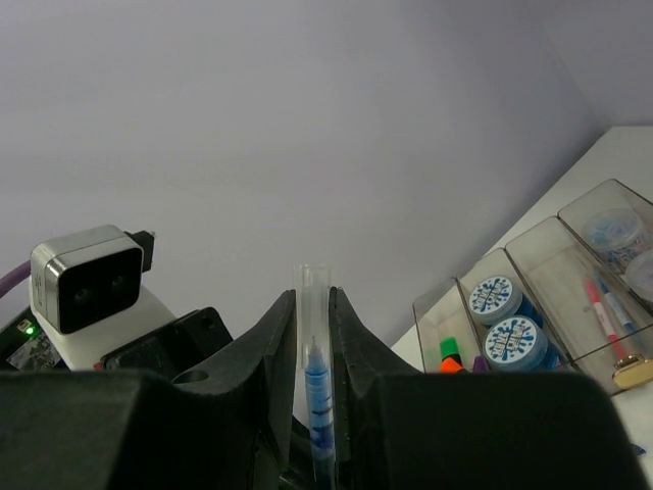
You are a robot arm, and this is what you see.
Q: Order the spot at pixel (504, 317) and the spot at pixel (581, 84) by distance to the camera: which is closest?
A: The spot at pixel (504, 317) sits closer.
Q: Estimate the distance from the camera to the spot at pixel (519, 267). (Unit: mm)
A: 577 millimeters, roughly.
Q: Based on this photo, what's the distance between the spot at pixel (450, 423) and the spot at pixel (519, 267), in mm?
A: About 608 millimeters.
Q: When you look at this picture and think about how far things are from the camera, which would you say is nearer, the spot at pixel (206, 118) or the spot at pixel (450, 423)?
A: That would be the spot at pixel (450, 423).
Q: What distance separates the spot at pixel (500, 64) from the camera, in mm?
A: I'd estimate 627 millimeters.
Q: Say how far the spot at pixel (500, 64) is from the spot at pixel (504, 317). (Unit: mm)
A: Straight line: 406 millimeters.
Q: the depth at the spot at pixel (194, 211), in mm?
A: Approximately 577 millimeters.
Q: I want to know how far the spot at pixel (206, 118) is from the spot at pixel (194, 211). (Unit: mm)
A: Just about 130 millimeters.
